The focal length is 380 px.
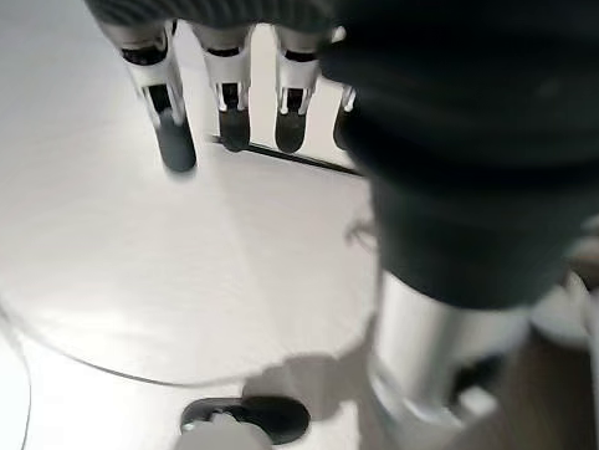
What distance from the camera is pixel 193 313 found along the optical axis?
61.9 cm

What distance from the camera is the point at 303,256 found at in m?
0.707

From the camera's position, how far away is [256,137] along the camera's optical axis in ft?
2.329

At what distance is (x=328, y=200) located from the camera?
761mm

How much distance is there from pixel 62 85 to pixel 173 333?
0.532 meters

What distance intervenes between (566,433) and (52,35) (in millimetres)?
1205

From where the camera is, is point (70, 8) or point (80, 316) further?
point (70, 8)

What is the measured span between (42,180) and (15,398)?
360 millimetres

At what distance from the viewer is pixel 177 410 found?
558 mm

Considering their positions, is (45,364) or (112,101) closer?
(45,364)

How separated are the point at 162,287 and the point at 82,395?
0.198m

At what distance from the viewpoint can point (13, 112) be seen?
67.6 centimetres

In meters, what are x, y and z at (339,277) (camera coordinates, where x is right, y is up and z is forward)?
(0.072, -0.097, 0.709)

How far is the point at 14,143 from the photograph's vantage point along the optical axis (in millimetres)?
653

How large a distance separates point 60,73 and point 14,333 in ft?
1.650

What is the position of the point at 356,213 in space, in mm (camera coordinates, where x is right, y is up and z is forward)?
(108, 23, 766)

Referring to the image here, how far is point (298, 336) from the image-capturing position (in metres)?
0.650

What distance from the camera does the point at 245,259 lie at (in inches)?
26.72

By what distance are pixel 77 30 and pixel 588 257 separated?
1.123 metres

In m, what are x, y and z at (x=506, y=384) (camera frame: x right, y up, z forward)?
(0.355, -0.279, 0.702)
